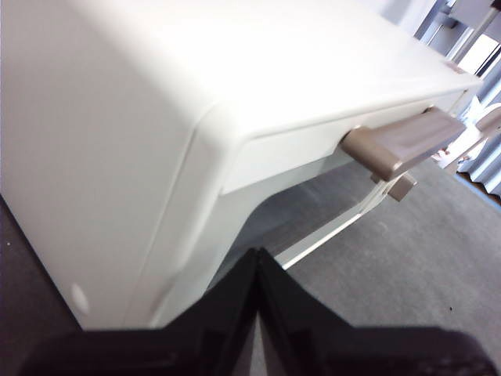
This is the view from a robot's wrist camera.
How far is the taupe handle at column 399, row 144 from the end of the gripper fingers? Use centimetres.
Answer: 10 centimeters
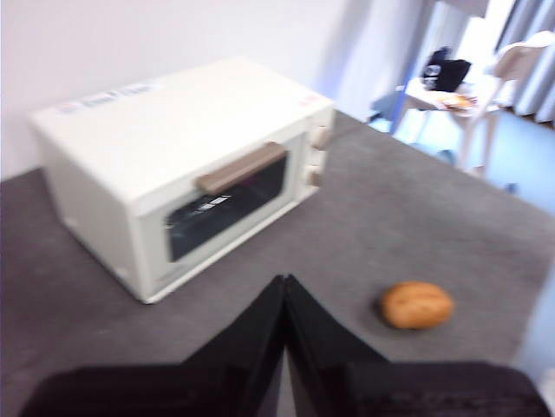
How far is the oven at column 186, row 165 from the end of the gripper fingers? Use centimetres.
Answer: 34 centimeters
